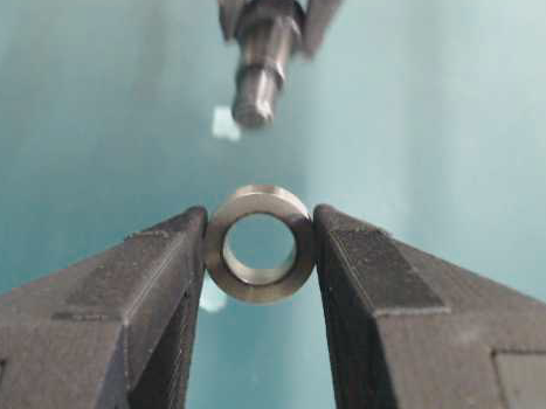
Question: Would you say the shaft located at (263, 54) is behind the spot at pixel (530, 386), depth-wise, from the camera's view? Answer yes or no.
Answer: yes

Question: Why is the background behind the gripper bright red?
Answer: The background isn't red; it is a blue-green teal colour.

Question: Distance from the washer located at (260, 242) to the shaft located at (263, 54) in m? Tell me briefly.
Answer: Somewhere around 0.085 m.

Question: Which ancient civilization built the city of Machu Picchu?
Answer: The Inca built Machu Picchu.

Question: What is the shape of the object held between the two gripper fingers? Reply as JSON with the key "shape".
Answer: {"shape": "ring"}

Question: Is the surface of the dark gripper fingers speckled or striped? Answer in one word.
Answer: Speckled

